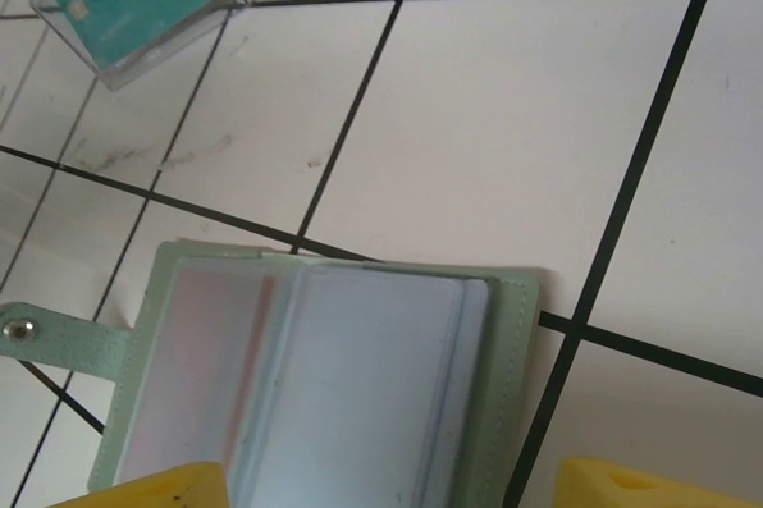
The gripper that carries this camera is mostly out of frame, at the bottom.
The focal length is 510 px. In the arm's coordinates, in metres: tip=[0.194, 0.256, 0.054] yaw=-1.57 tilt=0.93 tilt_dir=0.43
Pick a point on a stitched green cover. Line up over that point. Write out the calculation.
Stitched green cover: pixel (483, 472)
Where the gripper would land: (467, 484)
Error right in the image ≈ 0.004 m
Error up in the image ≈ 0.002 m
Image right, in the arm's axes = (cos(yaw), sin(yaw)) = (cos(-1.57), sin(-1.57)) = (0.001, -1.000)
Image up, in the arm's axes = (-sin(yaw), cos(yaw)) = (1.000, 0.001)
Move = error right × image right + error up × image up = 0.004 × (0.001, -1.000) + 0.002 × (1.000, 0.001) = (0.002, -0.004) m
Goal = tip + move = (0.194, 0.256) + (0.002, -0.004) = (0.196, 0.252) m
Length of the move = √(0.002² + (-0.004)²) = 0.004 m
Lined up to begin with (within 0.02 m)? 0.004 < 0.02, so yes
